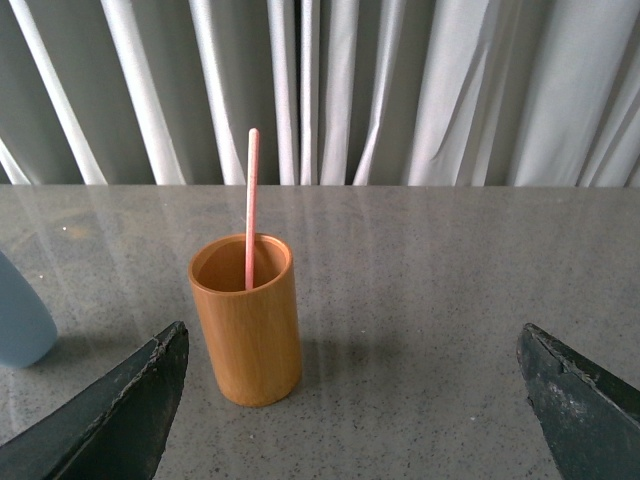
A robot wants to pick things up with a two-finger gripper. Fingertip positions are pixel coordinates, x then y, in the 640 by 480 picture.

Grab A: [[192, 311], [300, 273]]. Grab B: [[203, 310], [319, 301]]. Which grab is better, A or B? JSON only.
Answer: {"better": "A", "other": "finger_hits_object"}

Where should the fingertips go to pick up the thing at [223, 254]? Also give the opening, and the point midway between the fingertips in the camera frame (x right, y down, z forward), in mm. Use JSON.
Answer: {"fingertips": [[187, 289], [297, 270]], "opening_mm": 90, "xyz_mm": [-62, 29, 326]}

